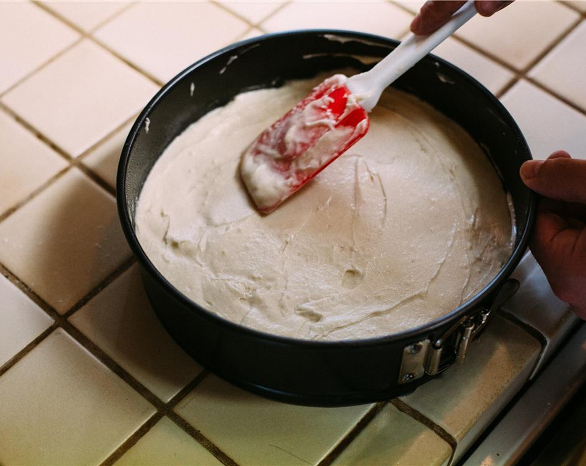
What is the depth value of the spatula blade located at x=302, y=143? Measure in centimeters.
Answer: 69.4
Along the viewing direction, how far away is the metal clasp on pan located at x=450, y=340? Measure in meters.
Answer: 0.619
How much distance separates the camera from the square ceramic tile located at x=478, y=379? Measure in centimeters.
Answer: 65.5
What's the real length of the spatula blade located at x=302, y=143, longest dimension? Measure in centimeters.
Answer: 9.3
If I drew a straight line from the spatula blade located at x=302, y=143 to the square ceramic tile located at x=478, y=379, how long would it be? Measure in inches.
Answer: 7.4
